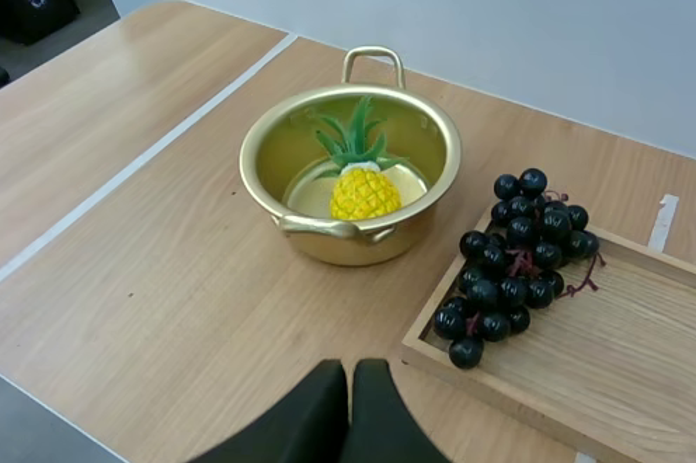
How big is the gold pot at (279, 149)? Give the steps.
Real size ≈ 15.7 cm
Edge pixels: (299, 94), (418, 239)
Size in pixels = √((418 - 299)² + (239 - 94)²) = 188 px
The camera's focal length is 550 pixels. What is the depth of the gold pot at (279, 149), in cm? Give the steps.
Depth = focal length × real size / size in pixels = 550 × 15.7 / 188 = 45.9 cm
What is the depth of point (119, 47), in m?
0.630
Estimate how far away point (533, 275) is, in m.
0.376
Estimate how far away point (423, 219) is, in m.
0.407
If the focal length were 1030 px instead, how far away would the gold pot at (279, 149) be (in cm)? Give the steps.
Depth = focal length × real size / size in pixels = 1030 × 15.7 / 188 = 86.0 cm
